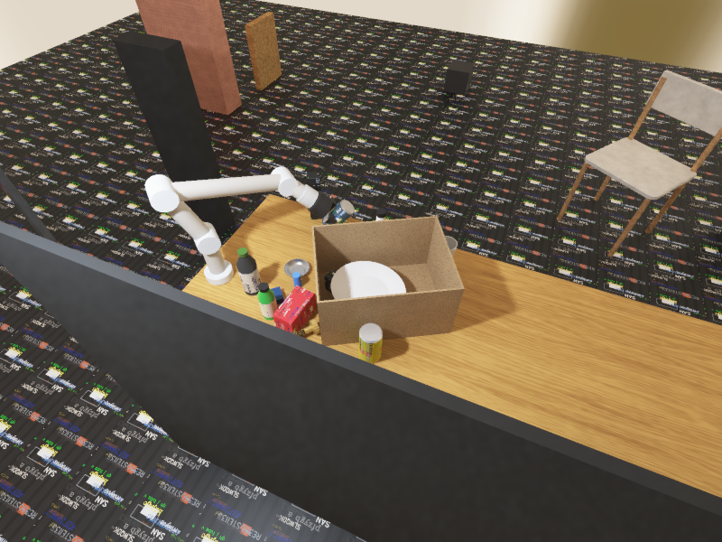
Question: Tell me the depth offset from the surface at column 167, row 392 to the bottle at column 248, row 272. In m, please.
Answer: 0.2 metres

Question: Along the viewing direction, how far away is the can at column 341, row 211?
Options: 1.5 metres | 2.6 metres
Answer: 1.5 metres

Question: I want to know how far the bottle at column 248, row 272 is from the surface at column 167, row 392.
Options: 0.1 metres | 0.8 metres | 0.4 metres | 0.2 metres
Answer: 0.4 metres

Question: Measure how far the can at column 341, row 211 and the surface at column 332, row 188 are from each other.
Options: 0.7 metres | 1.0 metres | 1.4 metres
Answer: 1.4 metres

Question: What depth does the camera see the box at column 295, row 310 at?
Options: 0.7 metres | 1.2 metres | 0.4 metres | 0.2 metres
Answer: 1.2 metres

Question: In this picture, how far from the camera is the surface at column 369, row 202?
Options: 1.4 metres | 2.7 metres
Answer: 2.7 metres

Question: From this vantage point, how far off is the surface at column 384, row 253?
Options: 0.4 metres | 1.4 metres | 0.9 metres | 0.6 metres
Answer: 1.4 metres

Question: Say the depth of the surface at column 50, row 502.
Options: 2.8 metres | 1.5 metres
Answer: 1.5 metres

